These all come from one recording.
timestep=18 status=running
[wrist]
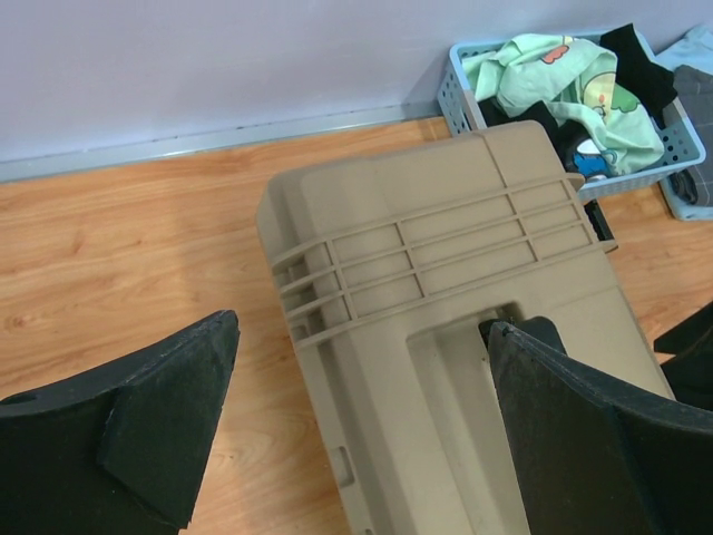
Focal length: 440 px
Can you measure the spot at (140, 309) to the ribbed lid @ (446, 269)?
Roughly 32.4cm
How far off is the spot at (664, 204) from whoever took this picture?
Roughly 60.9cm
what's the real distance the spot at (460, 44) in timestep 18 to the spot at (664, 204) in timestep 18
Roughly 37.1cm
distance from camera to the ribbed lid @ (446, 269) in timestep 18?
Roughly 27.5cm
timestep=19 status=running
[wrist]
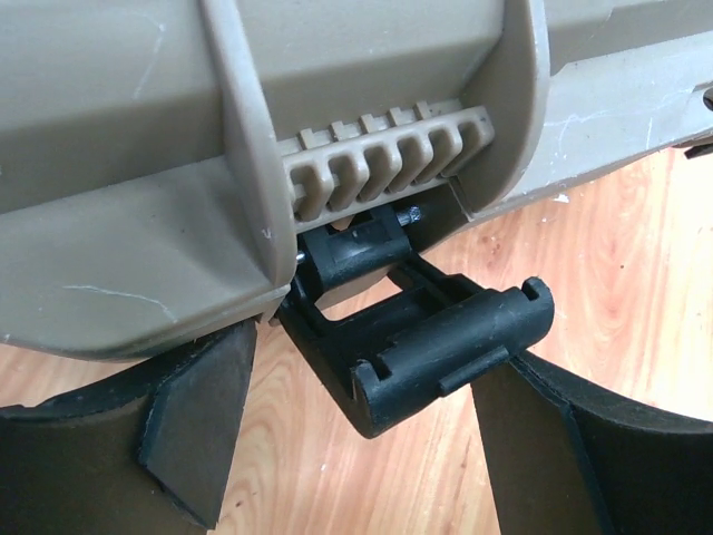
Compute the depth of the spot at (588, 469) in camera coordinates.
Roughly 6.8cm
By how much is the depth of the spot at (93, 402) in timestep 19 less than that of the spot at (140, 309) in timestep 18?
36.7cm
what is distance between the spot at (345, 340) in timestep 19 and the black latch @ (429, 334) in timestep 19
Roughly 2.3cm
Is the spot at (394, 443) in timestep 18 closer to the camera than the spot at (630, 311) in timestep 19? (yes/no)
Yes
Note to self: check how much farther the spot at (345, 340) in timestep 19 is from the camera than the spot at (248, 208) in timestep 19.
Roughly 2.1cm
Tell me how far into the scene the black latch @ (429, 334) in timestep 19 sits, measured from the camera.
Roughly 9.5cm
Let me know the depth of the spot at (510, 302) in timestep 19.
Roughly 10.1cm
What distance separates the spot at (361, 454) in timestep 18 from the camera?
Roughly 24.9cm
